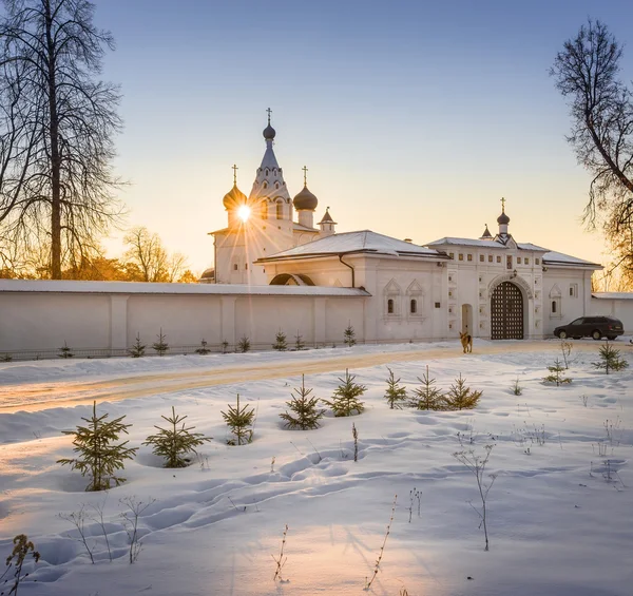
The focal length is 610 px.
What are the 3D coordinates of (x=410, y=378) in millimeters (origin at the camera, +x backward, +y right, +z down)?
(-16141, 2488, 2112)

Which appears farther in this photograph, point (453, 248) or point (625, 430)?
point (453, 248)

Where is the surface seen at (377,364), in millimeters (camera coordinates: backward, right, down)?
(-19266, 1908, 2090)

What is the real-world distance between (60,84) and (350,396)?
18.6 metres

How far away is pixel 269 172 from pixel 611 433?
1861 inches

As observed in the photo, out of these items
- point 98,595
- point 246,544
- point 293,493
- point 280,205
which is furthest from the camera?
point 280,205

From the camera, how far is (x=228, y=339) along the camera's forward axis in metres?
25.7

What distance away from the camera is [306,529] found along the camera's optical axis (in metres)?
5.26

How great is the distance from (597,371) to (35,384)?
47.4 feet

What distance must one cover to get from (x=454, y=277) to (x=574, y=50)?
14.0m

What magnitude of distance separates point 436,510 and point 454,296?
30129mm

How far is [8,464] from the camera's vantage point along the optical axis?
6914 millimetres

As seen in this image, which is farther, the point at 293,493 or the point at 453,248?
the point at 453,248

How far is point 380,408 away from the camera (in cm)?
1077

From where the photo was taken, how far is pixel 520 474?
6.77 meters

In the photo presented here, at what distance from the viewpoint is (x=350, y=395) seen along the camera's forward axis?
10.3 m

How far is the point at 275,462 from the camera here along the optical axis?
24.0 feet

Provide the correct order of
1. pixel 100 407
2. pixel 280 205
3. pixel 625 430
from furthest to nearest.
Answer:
pixel 280 205 > pixel 100 407 > pixel 625 430

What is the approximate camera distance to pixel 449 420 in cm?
964

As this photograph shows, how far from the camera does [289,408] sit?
10.8 meters

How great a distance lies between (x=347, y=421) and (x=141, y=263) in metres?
58.4

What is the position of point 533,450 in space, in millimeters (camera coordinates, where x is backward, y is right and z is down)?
(-7762, 2747, 1938)

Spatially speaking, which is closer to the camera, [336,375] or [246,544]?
[246,544]
